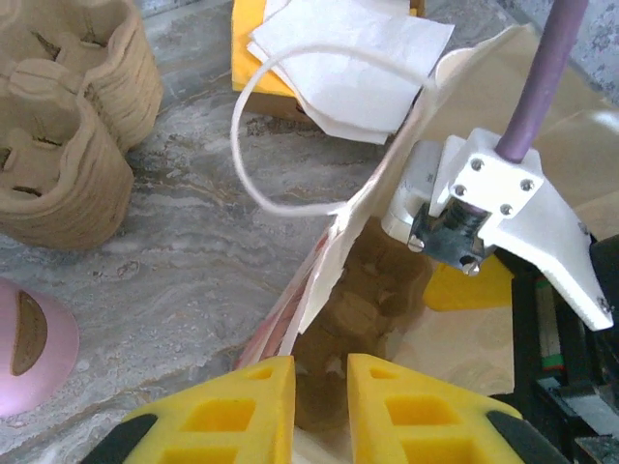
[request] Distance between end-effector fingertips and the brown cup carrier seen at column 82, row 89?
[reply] 0.298 meters from the fingertips.
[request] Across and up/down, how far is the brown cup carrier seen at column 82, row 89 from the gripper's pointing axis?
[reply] It's 0.180 meters to the left and 0.047 meters up.
